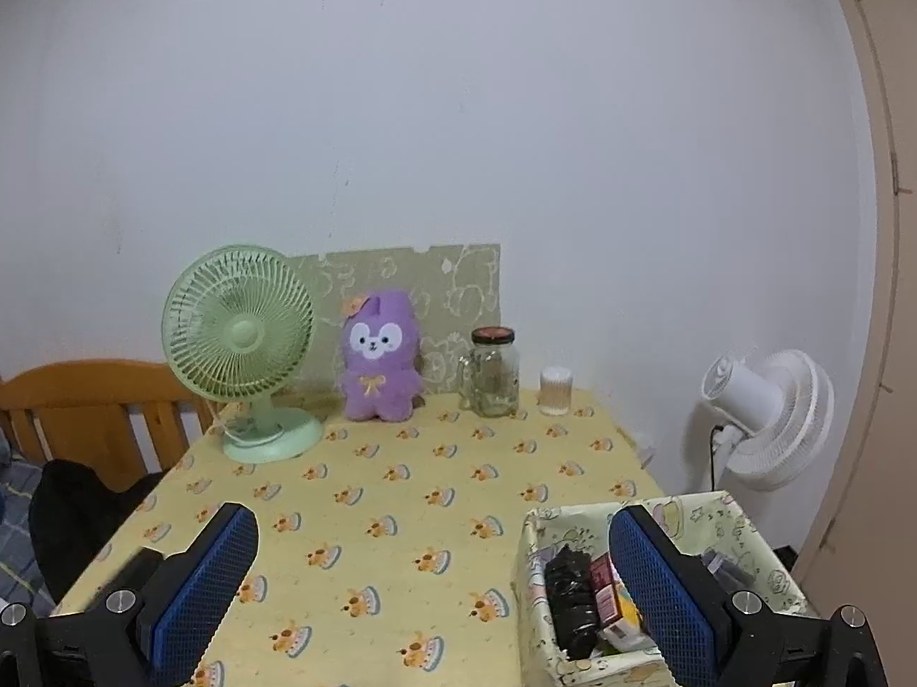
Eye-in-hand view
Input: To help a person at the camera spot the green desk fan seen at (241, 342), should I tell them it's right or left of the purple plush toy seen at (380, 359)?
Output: left
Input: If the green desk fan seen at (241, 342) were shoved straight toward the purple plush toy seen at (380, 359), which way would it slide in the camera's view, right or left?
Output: right
